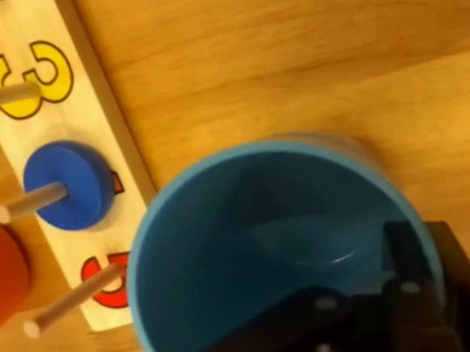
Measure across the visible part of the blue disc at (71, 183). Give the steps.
Physical size ≈ 3.7 cm
Edge pixels: (50, 142), (93, 226)
Apparent size = √((93 - 50)² + (226 - 142)²) = 94 px
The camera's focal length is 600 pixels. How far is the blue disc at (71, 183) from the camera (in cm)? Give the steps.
Depth = focal length · physical size / apparent size = 600 · 3.7 / 94 = 23.6 cm
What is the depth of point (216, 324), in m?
0.186
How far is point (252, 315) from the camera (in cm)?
20.3
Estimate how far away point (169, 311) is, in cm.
16.9
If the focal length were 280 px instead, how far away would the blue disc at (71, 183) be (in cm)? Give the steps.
Depth = focal length · physical size / apparent size = 280 · 3.7 / 94 = 11.0 cm
